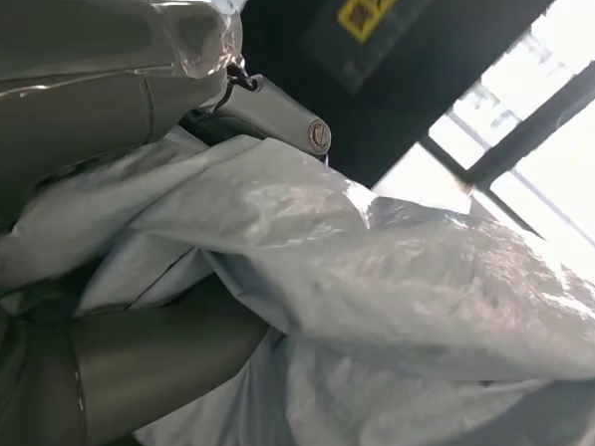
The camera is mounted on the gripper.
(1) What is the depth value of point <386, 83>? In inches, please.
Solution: 10.9
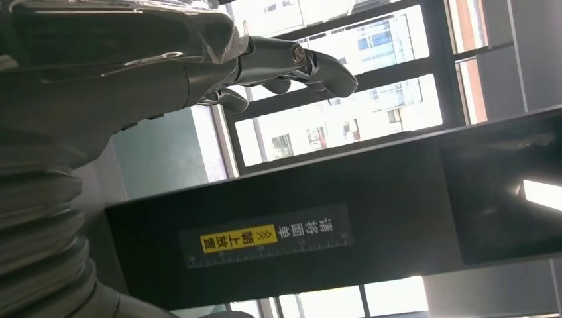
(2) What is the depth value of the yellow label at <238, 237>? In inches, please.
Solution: 13.7
